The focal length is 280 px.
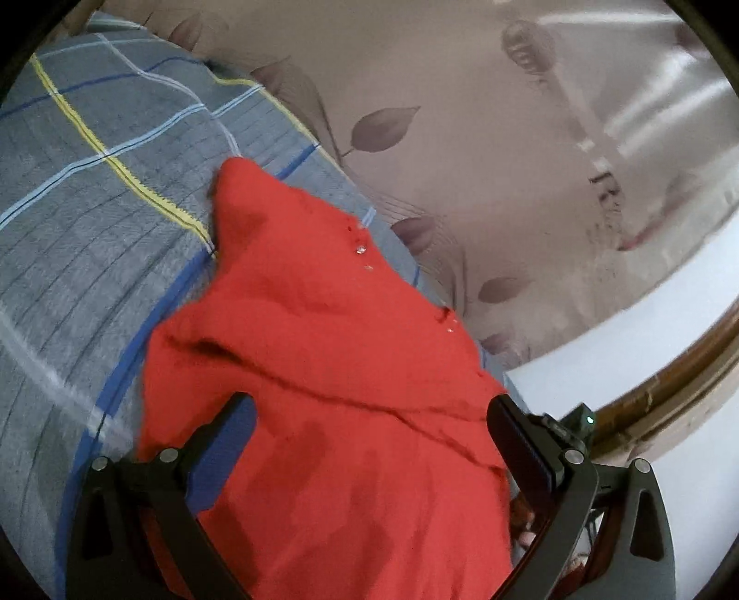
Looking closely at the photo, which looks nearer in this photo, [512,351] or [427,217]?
[427,217]

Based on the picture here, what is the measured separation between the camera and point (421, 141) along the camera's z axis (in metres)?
0.296

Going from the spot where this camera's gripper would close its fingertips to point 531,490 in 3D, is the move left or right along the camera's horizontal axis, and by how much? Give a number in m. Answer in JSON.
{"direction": "right", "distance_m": 0.050}

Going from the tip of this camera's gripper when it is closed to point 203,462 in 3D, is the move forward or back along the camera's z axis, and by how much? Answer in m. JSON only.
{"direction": "back", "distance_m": 0.067}

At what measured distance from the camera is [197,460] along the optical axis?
0.201ft

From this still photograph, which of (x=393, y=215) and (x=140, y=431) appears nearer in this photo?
(x=140, y=431)

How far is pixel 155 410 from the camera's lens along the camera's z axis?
80 mm

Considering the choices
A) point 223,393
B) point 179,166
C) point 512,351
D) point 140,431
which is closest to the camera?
point 140,431

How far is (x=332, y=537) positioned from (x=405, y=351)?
0.474 ft

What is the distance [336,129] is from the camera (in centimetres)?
29.4

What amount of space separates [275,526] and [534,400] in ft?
2.387

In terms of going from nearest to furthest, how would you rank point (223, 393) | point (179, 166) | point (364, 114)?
point (223, 393) → point (179, 166) → point (364, 114)

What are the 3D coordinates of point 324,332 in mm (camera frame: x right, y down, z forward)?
(-26, 13, 161)

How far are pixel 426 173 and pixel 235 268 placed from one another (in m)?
0.282

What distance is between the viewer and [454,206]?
341mm

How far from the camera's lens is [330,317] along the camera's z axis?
0.169m

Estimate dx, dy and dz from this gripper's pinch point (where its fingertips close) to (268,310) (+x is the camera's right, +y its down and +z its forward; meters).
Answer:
(-0.050, -0.034, 0.004)

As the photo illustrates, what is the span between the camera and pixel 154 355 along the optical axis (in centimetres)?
8.9

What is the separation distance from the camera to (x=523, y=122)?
24.8 centimetres

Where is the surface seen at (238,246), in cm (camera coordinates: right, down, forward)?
(-6.9, -3.3, 13.5)

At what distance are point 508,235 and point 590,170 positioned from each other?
156 mm

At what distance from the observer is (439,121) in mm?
274

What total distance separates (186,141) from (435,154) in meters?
0.274

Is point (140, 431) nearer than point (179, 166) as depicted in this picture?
Yes

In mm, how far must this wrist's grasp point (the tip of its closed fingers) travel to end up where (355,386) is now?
37

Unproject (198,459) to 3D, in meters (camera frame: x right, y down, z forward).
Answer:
(-0.049, 0.043, 0.062)

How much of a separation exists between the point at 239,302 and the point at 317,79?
0.952 feet
